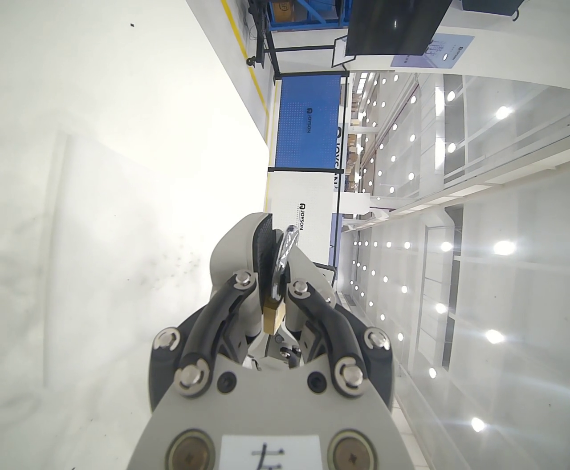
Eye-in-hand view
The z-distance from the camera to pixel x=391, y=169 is 5.41 metres.
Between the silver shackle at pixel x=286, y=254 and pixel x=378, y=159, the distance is 6.76 metres.
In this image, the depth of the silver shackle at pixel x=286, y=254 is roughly 0.12 metres.
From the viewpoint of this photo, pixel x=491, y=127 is 3.08 metres away.
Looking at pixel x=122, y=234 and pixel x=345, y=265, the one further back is pixel x=345, y=265.
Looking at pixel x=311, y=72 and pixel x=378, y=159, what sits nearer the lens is pixel x=311, y=72.
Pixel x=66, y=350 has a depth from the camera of 0.16 metres.
